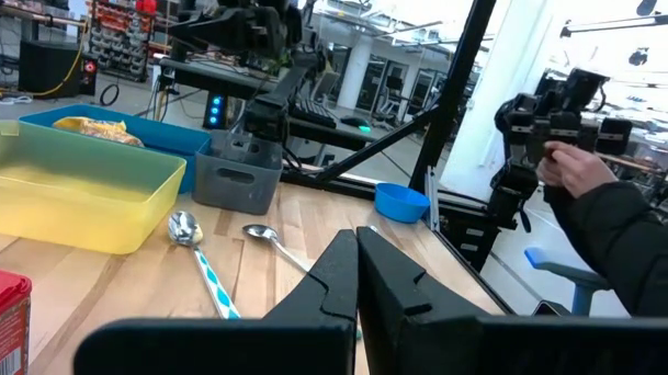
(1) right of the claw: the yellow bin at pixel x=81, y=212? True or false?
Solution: False
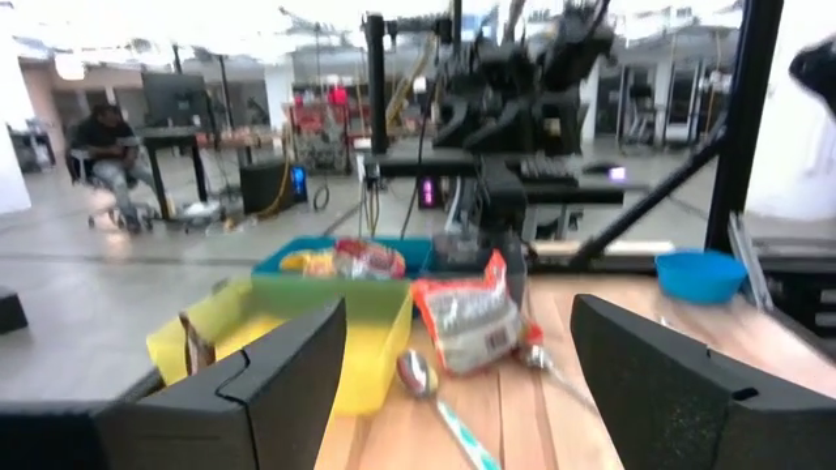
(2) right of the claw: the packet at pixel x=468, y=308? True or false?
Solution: True
